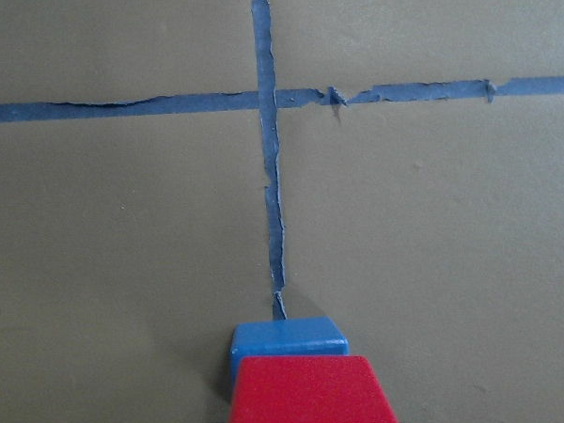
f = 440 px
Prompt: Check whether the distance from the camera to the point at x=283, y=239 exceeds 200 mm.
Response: yes

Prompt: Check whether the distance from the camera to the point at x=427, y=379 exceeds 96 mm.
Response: yes

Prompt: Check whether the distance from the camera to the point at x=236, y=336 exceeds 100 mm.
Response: yes

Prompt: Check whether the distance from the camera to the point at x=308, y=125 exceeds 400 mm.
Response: no

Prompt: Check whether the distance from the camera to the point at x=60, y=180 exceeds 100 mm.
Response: yes

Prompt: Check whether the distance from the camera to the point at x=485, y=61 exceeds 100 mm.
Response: yes

